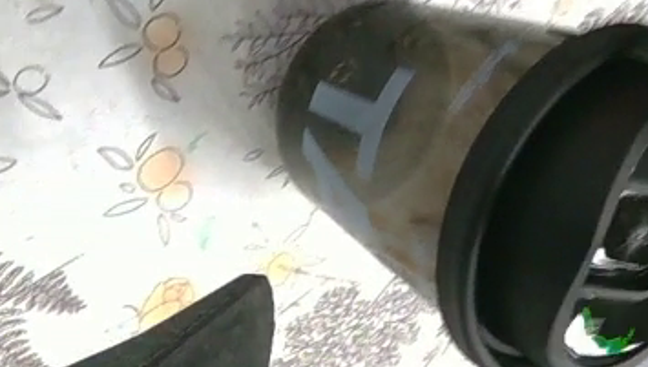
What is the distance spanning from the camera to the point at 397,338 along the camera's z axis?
320 mm

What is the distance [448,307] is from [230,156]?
8.9 centimetres

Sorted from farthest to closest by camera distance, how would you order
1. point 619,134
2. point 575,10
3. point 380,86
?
point 575,10, point 380,86, point 619,134

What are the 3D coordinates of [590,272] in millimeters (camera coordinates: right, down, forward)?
(56, 19, 158)

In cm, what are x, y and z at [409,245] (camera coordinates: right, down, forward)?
(2.0, 1.4, 17.7)

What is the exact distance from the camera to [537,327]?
0.507ft

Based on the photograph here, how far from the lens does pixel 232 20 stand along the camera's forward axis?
8.27 inches

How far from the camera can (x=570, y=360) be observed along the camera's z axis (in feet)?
0.532

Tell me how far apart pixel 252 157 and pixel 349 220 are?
43 mm

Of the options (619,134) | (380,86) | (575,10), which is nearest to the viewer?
(619,134)

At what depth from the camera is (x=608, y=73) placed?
0.156 metres

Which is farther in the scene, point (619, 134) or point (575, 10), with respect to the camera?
point (575, 10)

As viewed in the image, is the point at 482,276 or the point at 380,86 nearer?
the point at 482,276

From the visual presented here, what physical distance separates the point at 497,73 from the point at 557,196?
3.2 cm

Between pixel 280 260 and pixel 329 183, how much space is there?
0.056 m

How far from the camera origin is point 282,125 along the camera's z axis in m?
0.230

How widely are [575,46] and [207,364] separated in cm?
9.6

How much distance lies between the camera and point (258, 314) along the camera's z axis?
143 mm

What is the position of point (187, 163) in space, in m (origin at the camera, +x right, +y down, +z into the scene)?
(-0.035, -0.005, 0.220)

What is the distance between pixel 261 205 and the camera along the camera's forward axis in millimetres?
243

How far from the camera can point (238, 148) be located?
0.229 m

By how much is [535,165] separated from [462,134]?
1.9cm
